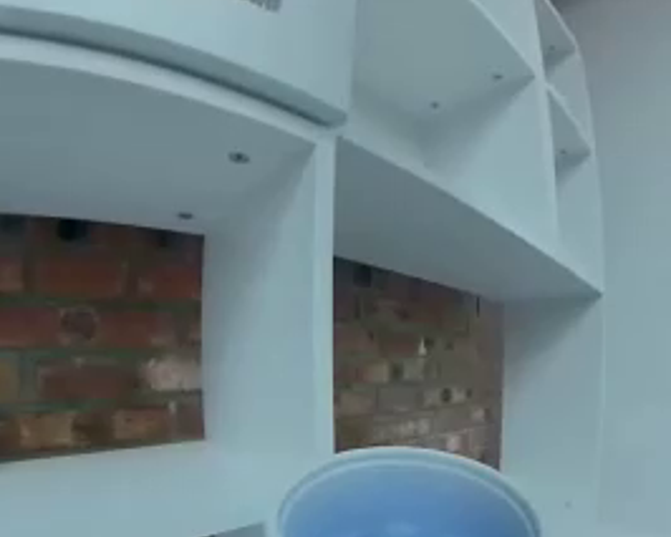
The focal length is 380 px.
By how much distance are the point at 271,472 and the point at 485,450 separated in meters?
0.839

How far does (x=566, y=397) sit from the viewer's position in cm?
68.9

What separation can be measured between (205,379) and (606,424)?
75.2 centimetres

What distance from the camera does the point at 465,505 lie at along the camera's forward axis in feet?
0.271

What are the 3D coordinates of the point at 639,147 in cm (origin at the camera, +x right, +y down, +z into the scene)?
(63.4, -31.9, 71.1)

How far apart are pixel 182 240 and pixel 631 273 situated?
2.649ft

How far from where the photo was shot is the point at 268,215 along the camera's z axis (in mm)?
317

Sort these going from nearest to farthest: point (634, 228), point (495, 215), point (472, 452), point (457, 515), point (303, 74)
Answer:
point (457, 515), point (303, 74), point (495, 215), point (634, 228), point (472, 452)

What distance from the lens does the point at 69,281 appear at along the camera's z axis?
42.6cm

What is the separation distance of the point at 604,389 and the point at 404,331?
17.37 inches

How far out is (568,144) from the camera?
746 millimetres

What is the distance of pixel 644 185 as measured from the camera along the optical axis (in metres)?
0.684

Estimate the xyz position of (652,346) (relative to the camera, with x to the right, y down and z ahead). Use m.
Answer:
(0.620, 0.110, 0.589)

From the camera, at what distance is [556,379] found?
28.27 inches

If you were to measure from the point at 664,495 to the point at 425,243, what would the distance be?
68.7 centimetres

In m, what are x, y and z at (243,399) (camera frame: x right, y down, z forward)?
(-0.082, 0.108, 0.314)

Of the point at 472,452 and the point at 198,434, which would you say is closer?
the point at 198,434

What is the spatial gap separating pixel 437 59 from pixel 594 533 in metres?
0.919

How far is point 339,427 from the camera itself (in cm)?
60.8

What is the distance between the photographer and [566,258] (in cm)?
54.9

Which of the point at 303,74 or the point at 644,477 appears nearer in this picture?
the point at 303,74

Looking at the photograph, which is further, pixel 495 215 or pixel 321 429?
pixel 495 215

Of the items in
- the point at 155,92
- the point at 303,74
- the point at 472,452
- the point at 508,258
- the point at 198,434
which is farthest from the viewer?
the point at 472,452
